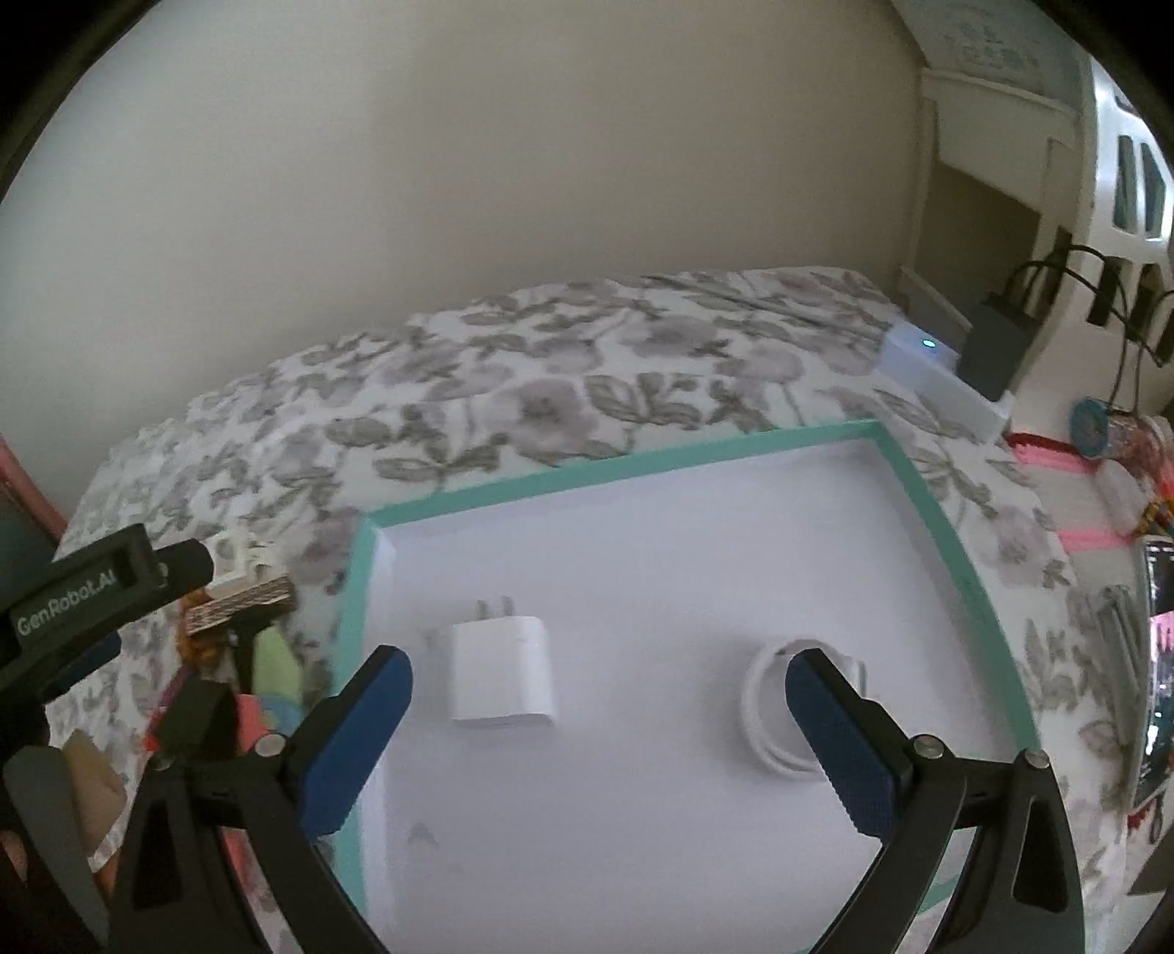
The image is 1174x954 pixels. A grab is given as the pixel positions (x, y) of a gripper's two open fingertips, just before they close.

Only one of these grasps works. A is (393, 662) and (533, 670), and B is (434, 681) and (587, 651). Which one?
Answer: B

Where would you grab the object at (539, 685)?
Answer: [[443, 689], [580, 671]]

